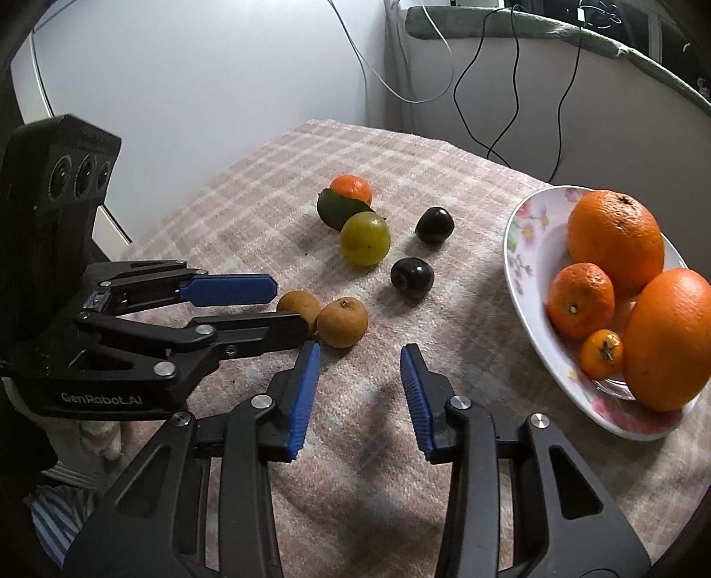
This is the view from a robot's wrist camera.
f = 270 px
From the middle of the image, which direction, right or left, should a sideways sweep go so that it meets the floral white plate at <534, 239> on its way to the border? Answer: right
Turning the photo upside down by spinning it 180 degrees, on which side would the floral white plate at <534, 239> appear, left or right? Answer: left
